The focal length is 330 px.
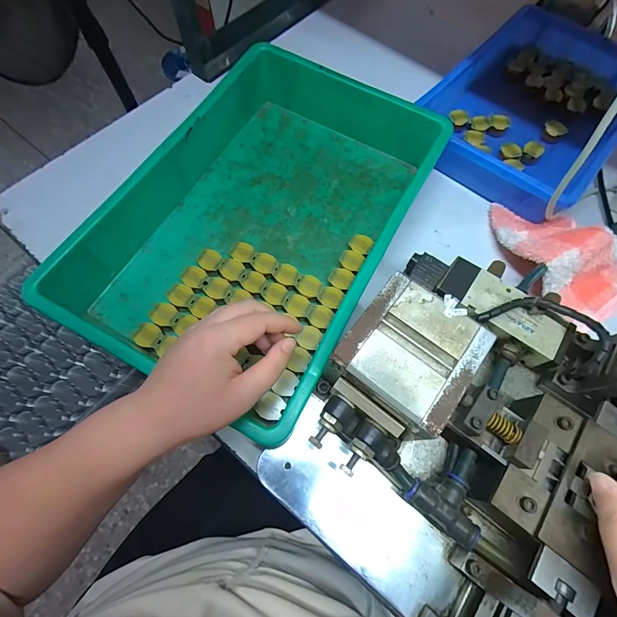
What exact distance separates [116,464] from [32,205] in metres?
0.48

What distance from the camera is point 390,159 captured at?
490mm

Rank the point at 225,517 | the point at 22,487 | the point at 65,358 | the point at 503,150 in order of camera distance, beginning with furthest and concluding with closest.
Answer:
the point at 65,358 > the point at 503,150 > the point at 225,517 > the point at 22,487

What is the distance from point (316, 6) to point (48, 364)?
855mm

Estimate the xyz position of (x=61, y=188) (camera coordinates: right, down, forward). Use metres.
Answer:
(-0.400, -0.195, 0.535)

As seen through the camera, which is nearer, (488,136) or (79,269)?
(79,269)

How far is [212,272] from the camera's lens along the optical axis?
39.7 cm

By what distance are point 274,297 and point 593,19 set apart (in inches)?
32.11

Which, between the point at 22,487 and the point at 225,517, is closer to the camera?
the point at 22,487

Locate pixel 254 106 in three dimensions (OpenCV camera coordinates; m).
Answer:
(-0.082, -0.305, 0.499)

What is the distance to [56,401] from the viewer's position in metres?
0.54

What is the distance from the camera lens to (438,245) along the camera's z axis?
0.45 m

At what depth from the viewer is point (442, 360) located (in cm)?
24.4

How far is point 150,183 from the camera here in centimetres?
38.3

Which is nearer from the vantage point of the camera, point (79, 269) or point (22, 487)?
point (22, 487)

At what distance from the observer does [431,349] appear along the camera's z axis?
0.25 metres

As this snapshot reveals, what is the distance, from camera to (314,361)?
29.7 cm

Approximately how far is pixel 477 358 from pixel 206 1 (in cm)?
147.7

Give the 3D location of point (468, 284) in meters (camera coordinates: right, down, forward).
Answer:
(0.161, -0.025, 0.333)

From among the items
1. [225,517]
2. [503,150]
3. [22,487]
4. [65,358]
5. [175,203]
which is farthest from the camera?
[65,358]

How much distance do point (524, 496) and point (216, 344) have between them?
0.25m

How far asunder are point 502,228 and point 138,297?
471 mm

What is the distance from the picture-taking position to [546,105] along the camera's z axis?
536 millimetres
